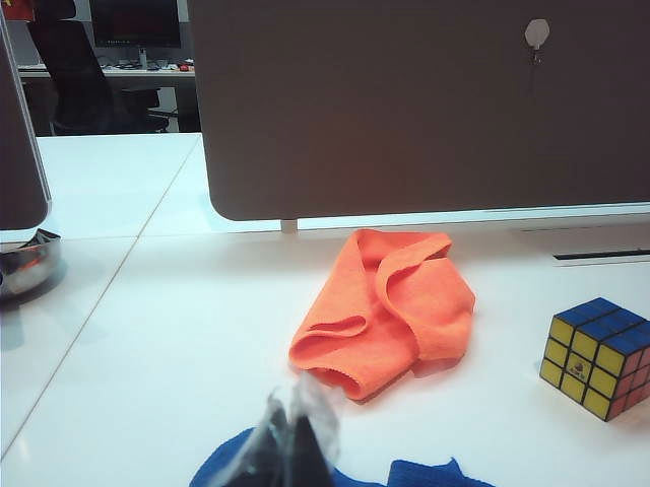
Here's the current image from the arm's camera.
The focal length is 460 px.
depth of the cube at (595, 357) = 32.5 cm.
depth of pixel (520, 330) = 43.2 cm.
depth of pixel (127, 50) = 356.1 cm.
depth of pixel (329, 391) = 35.7 cm.
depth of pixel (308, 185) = 61.3 cm.
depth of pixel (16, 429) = 32.1 cm.
